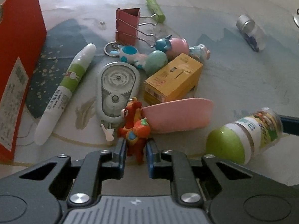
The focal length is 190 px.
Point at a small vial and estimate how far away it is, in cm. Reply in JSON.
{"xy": [251, 32], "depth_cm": 29.9}
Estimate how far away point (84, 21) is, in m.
0.301
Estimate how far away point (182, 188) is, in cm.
6.8
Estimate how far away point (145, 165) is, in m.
0.178
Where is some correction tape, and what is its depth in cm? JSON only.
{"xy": [117, 88], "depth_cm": 21.0}
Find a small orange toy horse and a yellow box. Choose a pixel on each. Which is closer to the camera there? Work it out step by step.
Small orange toy horse: at (133, 131), depth ≈ 15.7 cm
Yellow box: at (173, 80), depth ≈ 19.6 cm
Compare the depths: 15.7 < 19.6
Closer to the camera: small orange toy horse
